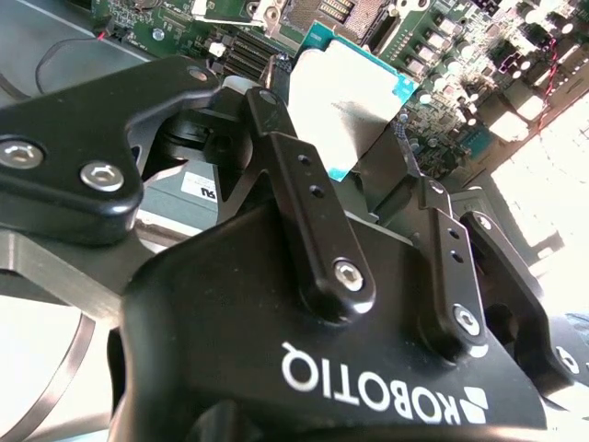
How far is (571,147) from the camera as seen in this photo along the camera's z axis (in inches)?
9.39

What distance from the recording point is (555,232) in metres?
0.222

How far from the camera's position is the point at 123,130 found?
70mm

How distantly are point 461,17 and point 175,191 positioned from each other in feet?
0.704

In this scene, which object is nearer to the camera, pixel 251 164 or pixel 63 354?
pixel 251 164

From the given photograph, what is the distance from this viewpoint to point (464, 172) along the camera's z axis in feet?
1.000

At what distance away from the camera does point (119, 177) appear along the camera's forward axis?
6.2cm

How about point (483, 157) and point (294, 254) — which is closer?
point (294, 254)

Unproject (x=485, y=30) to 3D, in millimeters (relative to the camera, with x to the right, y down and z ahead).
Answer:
(129, -127, 244)

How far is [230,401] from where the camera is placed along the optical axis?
0.045 meters

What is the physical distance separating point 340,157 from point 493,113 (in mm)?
186

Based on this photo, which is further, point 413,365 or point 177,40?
point 177,40

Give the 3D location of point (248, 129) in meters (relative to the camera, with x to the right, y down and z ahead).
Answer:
(-0.012, -0.024, 0.098)

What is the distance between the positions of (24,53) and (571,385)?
0.919ft

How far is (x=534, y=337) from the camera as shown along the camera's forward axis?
86 millimetres

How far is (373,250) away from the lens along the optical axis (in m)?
0.080

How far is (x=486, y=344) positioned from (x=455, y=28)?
0.796 feet
